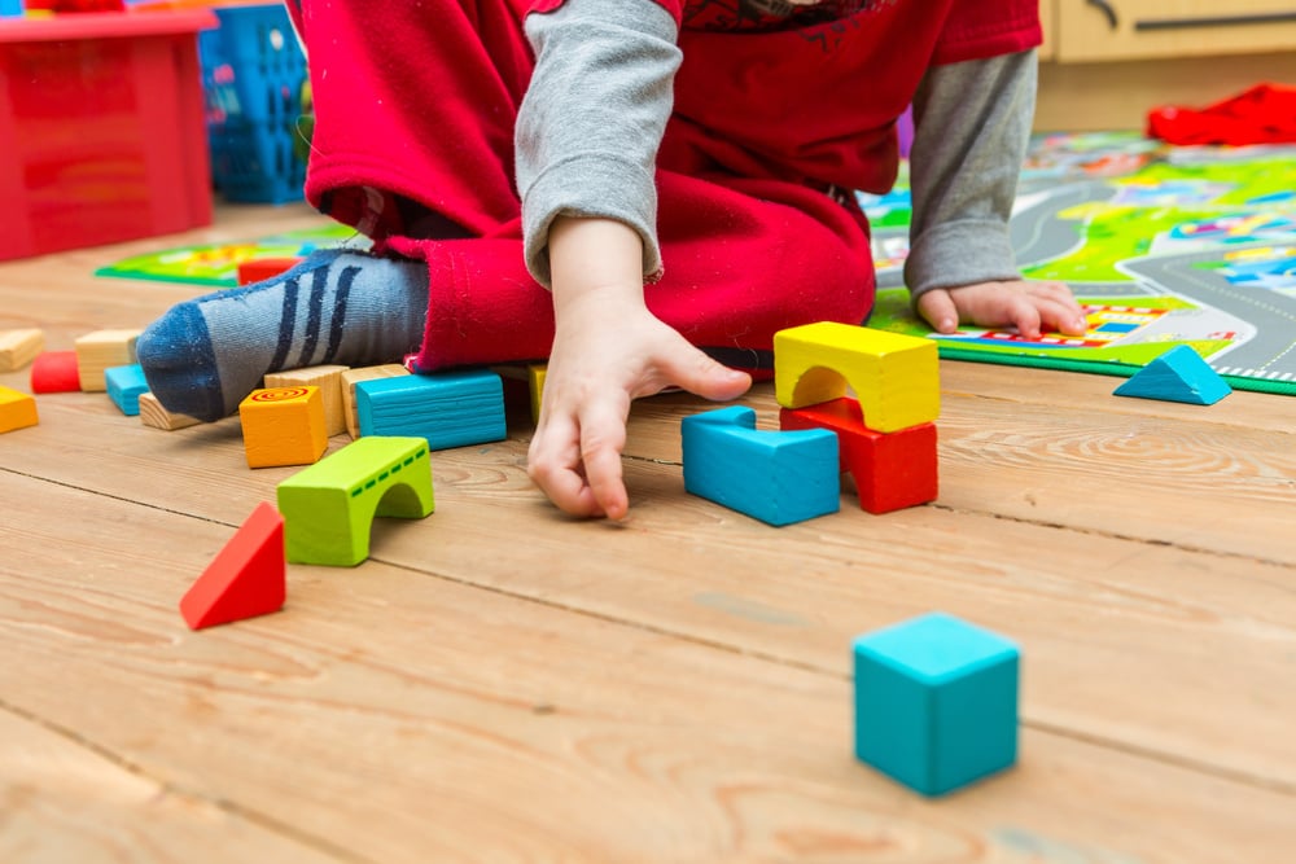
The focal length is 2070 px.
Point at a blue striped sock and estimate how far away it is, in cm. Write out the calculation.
Pixel: (284, 328)
Edge pixels: (144, 372), (427, 284)
Apparent size = √((427 − 144)² + (372 − 284)²) = 296 px
Actual size ≈ 12.1 cm
Distance from the camera = focal length × actual size ÷ apparent size = 2070 × 12.1 ÷ 296 = 84.6 cm
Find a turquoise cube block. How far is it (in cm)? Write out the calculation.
Pixel: (936, 702)
Edge pixels: (909, 621), (963, 785)
Apparent size = √((963 − 909)² + (785 − 621)²) = 173 px
Actual size ≈ 4.4 cm
Distance from the camera = focal length × actual size ÷ apparent size = 2070 × 4.4 ÷ 173 = 52.6 cm
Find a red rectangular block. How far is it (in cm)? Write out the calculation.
Pixel: (875, 455)
Edge pixels: (783, 408), (936, 492)
Apparent size = √((936 − 783)² + (492 − 408)²) = 175 px
Actual size ≈ 5.9 cm
Distance from the camera = focal length × actual size ÷ apparent size = 2070 × 5.9 ÷ 175 = 69.8 cm
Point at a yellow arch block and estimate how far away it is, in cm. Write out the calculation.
Pixel: (859, 368)
Edge pixels: (774, 354), (940, 389)
Apparent size = √((940 − 774)² + (389 − 354)²) = 170 px
Actual size ≈ 5.6 cm
Distance from the camera = focal length × actual size ÷ apparent size = 2070 × 5.6 ÷ 170 = 68.2 cm
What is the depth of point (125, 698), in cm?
58.7
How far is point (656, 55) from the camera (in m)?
0.803
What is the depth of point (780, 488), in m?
0.682
